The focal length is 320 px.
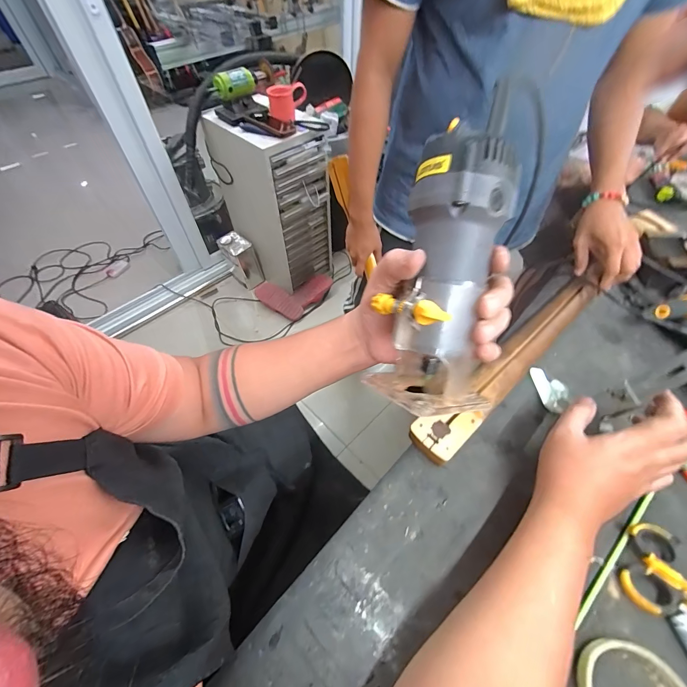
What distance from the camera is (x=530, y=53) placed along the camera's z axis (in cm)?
44.8

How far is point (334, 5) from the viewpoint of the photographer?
5.278 ft

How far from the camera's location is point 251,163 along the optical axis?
3.948 ft

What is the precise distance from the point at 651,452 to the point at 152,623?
1.500 ft

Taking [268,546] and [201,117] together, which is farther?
[201,117]

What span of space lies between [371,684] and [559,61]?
30.50 inches

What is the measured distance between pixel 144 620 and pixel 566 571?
1.117 feet

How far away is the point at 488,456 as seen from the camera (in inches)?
15.20

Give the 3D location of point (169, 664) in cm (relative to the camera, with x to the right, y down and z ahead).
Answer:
(-11.7, 21.5, 21.3)

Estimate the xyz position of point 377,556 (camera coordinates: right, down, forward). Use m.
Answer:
(0.035, 0.223, 0.332)

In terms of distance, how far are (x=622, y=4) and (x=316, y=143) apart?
0.897 meters

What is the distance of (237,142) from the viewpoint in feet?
3.765

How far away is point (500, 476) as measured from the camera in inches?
14.71

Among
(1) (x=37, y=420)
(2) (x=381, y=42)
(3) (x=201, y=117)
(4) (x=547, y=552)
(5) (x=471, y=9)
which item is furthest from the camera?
(3) (x=201, y=117)

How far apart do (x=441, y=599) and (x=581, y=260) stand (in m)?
0.570

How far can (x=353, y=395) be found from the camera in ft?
4.199

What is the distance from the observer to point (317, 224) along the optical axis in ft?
4.557

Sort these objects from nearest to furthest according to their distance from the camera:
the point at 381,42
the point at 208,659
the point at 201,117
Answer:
the point at 208,659
the point at 381,42
the point at 201,117

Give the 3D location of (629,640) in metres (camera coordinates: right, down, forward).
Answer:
(0.260, 0.269, 0.287)

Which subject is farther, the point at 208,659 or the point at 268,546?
the point at 268,546

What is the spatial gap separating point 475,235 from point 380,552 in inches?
12.70

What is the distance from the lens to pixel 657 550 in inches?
12.94

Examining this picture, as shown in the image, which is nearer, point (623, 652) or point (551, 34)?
point (623, 652)
